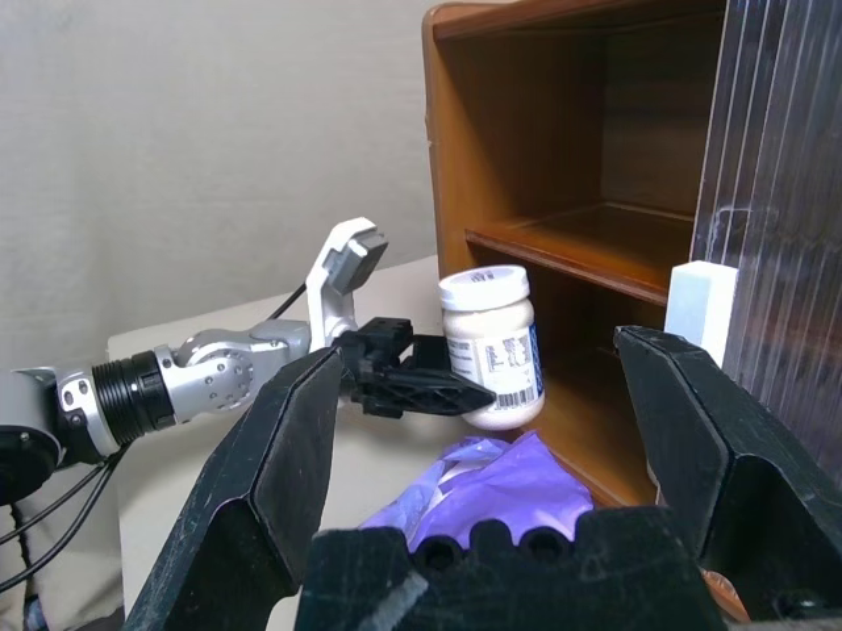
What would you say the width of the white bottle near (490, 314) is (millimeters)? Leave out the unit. 54
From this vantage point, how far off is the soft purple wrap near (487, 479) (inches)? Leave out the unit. 10.8
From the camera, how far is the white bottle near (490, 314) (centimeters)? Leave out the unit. 30.3
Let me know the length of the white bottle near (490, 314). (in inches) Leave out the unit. 4.0
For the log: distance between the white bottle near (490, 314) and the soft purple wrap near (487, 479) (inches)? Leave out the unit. 3.7
